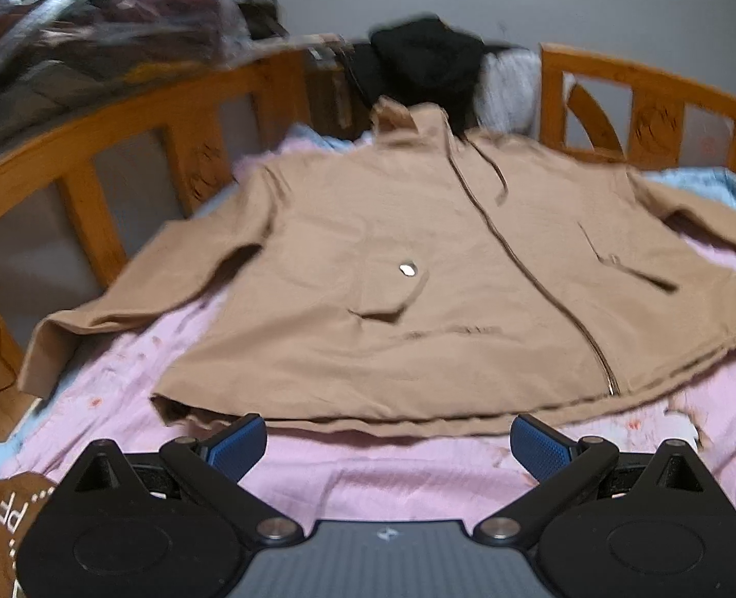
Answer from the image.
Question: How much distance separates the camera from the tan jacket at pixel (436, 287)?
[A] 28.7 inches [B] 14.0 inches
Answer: B

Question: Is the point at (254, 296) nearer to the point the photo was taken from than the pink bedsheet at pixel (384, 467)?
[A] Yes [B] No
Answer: B

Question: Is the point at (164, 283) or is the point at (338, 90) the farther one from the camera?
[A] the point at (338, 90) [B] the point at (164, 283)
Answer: A

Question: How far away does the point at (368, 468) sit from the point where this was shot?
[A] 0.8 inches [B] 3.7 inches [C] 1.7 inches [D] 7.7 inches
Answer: D

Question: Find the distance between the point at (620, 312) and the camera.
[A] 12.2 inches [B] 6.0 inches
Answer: A

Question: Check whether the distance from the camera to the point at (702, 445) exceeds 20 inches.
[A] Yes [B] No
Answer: B

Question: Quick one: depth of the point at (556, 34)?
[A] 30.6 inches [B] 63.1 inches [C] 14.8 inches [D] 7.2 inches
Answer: B

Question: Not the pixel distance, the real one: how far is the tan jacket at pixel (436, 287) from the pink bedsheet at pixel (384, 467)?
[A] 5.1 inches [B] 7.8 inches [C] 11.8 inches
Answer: B

